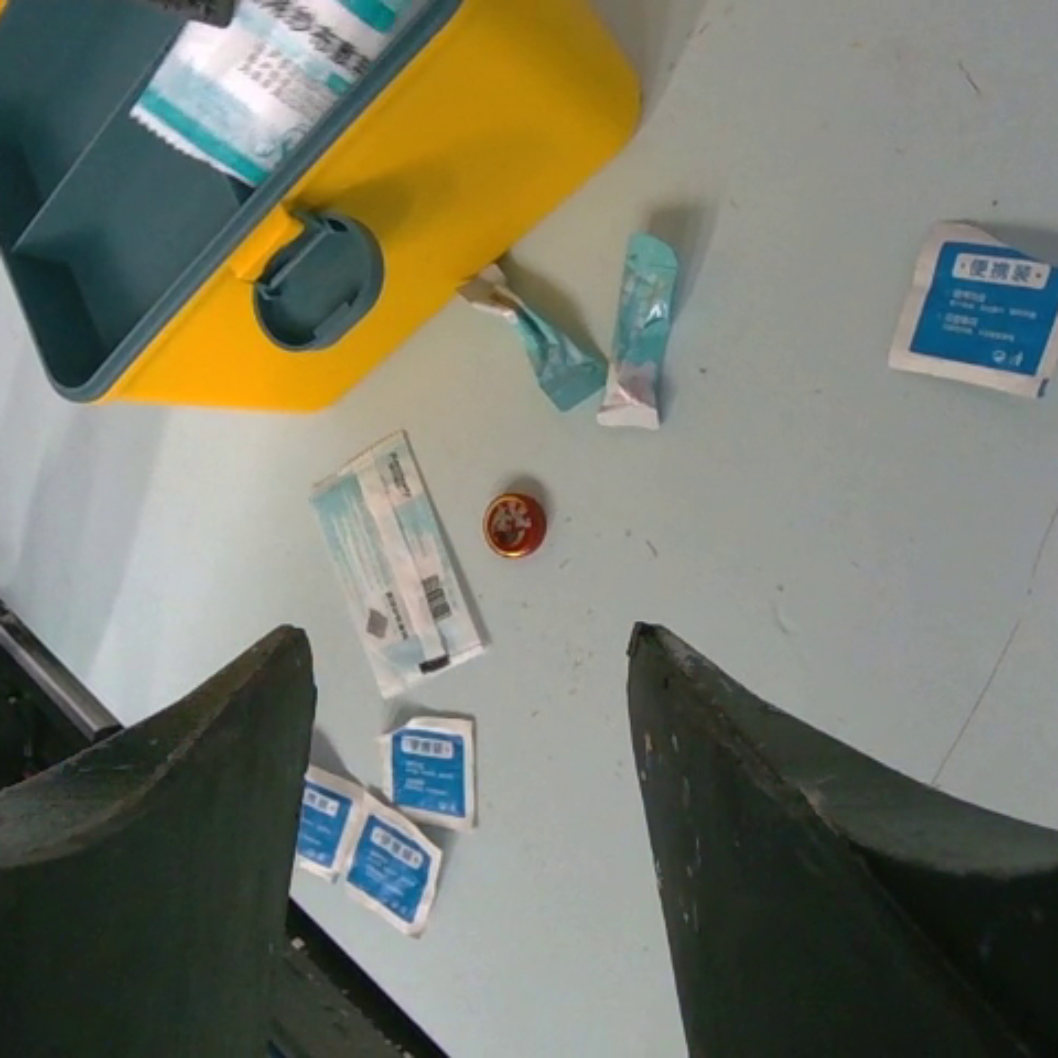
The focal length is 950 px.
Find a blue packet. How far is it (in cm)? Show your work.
Pixel: (986, 305)
Opposite edges: (968, 382), (1010, 245)
Span in the image = √((1010 − 968)² + (382 − 245)²) = 143 px
Physical span ≈ 4.2 cm
Depth = focal length × physical span ÷ span in the image = 950 × 4.2 ÷ 143 = 27.9 cm
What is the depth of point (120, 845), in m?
0.068
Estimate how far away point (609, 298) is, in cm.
36.3
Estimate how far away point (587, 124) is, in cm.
32.8
